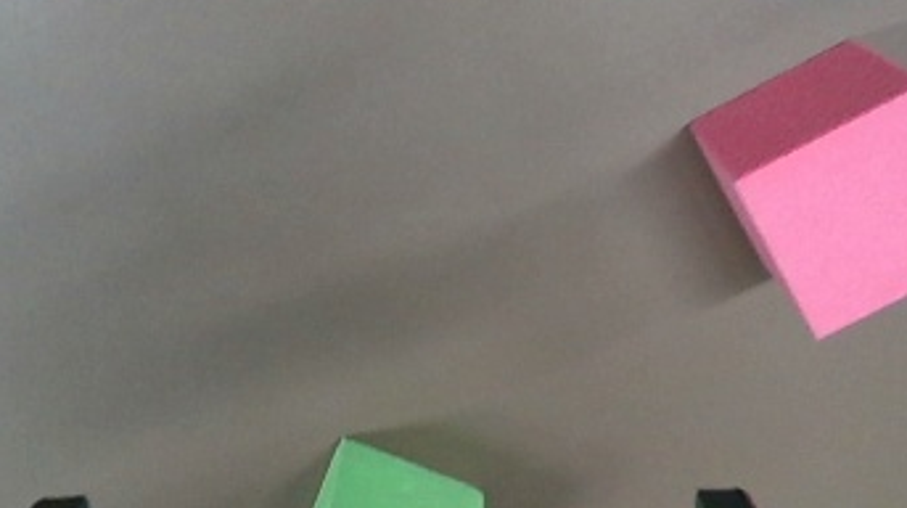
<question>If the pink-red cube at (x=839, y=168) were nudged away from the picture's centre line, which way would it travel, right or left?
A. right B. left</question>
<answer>A</answer>
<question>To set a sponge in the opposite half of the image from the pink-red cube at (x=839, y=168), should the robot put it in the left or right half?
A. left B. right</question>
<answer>A</answer>
